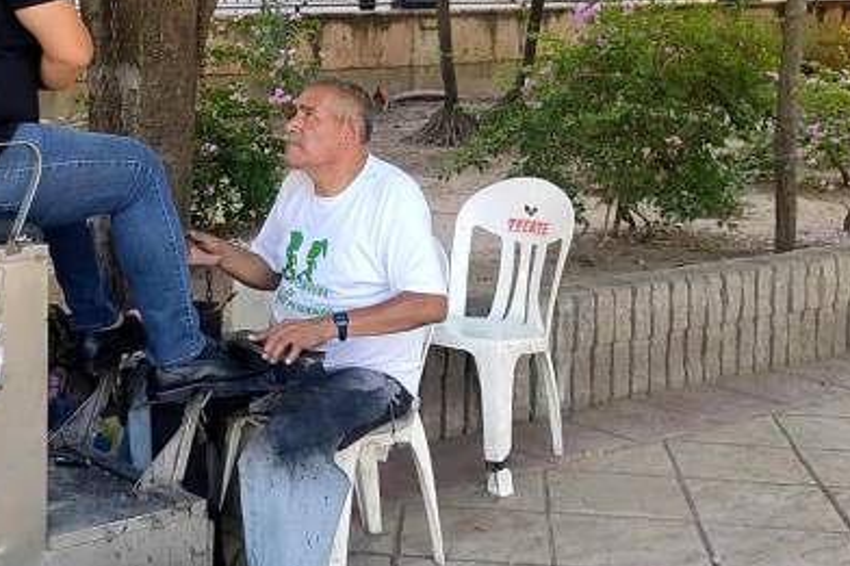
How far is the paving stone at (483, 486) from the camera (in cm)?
434.0
